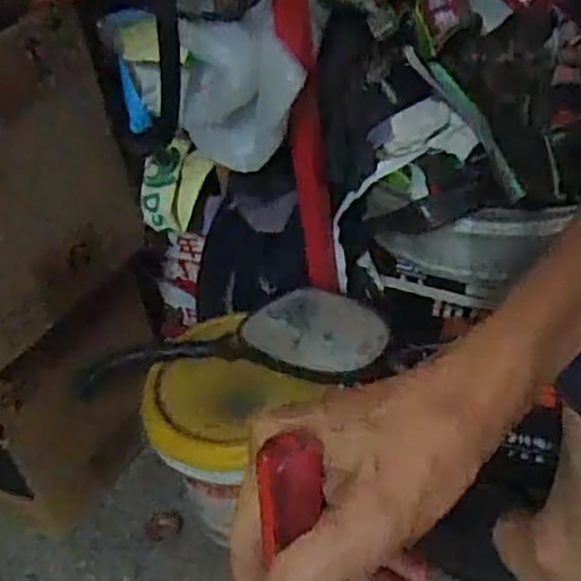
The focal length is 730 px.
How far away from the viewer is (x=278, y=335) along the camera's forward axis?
63.3 centimetres

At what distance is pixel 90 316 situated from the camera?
65.3 centimetres

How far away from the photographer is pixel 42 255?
588 millimetres

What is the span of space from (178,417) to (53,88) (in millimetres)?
283

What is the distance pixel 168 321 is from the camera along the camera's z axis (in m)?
0.846

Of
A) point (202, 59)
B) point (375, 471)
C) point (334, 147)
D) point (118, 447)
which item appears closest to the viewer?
point (375, 471)

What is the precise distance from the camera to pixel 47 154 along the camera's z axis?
57.0cm

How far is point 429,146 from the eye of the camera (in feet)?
2.039

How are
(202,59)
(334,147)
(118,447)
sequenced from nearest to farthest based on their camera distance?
(202,59) < (334,147) < (118,447)

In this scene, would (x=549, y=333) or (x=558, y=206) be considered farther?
(x=558, y=206)

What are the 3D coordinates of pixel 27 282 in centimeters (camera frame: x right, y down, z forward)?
(-20.6, -0.6, 58.2)

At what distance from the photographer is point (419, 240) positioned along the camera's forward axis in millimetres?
612

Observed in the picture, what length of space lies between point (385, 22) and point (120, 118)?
23.7 centimetres

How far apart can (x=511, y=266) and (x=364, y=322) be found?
0.435ft

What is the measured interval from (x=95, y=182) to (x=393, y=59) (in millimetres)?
285

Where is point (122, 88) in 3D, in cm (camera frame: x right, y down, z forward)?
(-14.2, -17.1, 62.3)

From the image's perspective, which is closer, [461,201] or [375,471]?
[375,471]

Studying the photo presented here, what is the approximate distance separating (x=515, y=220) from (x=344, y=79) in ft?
0.631

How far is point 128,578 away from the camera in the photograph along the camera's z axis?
27.73 inches

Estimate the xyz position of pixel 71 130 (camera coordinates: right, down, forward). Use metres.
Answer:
(-0.174, -0.127, 0.586)

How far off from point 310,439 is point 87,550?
54.9 cm

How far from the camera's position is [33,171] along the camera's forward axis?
0.561 metres
